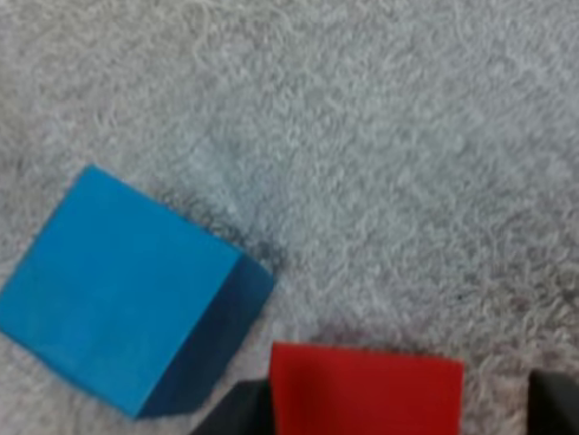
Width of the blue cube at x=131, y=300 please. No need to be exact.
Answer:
2 in
